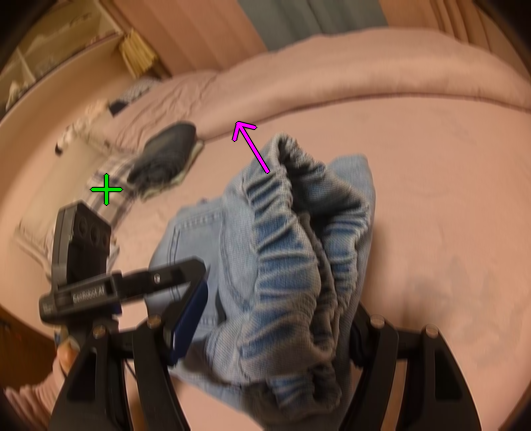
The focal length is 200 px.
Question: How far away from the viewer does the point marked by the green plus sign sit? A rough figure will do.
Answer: 535 millimeters

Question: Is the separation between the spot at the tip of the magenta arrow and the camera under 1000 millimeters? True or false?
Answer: true

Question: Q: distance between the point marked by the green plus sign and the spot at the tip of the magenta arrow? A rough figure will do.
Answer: 491 millimeters

